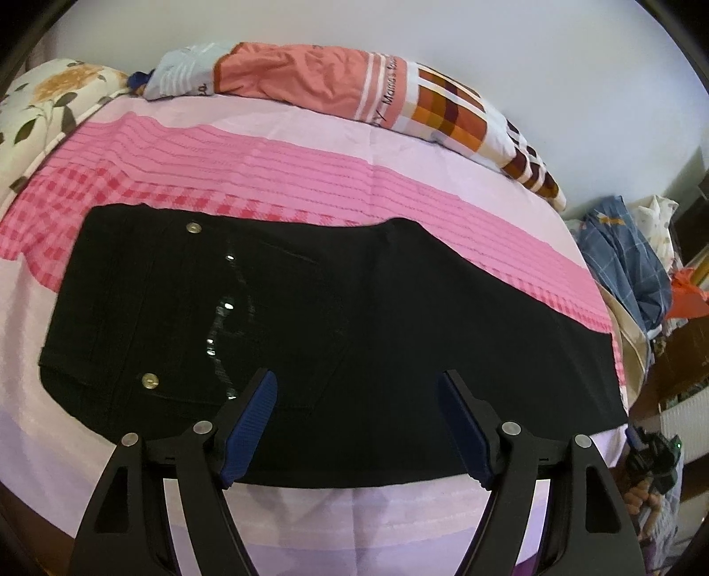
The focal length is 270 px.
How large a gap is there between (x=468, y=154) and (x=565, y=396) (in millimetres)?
490

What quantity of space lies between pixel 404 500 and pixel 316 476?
2.78 inches

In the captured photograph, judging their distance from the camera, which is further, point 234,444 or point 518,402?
point 518,402

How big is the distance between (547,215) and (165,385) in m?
0.757

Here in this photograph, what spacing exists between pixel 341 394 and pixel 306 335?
4.7cm

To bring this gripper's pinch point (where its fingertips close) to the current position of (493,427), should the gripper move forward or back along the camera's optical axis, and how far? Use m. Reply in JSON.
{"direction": "back", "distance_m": 0.059}

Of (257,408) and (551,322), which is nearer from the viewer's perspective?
(257,408)

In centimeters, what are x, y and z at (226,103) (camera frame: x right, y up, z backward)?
(-22.0, 33.6, -33.8)

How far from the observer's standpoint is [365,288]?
21.9 cm

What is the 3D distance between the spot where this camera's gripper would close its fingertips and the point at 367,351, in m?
0.068

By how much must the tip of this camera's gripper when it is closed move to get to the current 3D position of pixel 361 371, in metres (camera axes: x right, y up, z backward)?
(0.005, -0.015, -0.059)

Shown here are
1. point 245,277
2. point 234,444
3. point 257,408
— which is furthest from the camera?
point 245,277

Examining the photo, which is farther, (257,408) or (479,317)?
(479,317)

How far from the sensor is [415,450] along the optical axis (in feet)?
0.576

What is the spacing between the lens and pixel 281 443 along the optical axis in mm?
149

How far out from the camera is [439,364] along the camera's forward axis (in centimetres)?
21.4

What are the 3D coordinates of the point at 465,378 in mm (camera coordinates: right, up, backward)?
(96, -67, -217)

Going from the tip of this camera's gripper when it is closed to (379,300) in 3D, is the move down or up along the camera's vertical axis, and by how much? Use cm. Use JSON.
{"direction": "up", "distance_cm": 3.5}

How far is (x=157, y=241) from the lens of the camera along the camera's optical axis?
15.4 centimetres

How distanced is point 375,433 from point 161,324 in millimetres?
161

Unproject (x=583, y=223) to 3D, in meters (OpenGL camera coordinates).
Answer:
(0.834, 0.279, -0.712)

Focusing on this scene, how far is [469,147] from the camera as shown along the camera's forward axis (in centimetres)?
46.7

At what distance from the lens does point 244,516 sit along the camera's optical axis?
120 millimetres

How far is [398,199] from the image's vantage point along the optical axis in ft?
1.074

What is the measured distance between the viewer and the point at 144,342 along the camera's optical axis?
134 mm

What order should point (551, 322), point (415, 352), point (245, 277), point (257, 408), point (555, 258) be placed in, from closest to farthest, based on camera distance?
1. point (257, 408)
2. point (245, 277)
3. point (415, 352)
4. point (551, 322)
5. point (555, 258)

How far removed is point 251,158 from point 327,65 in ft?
0.873
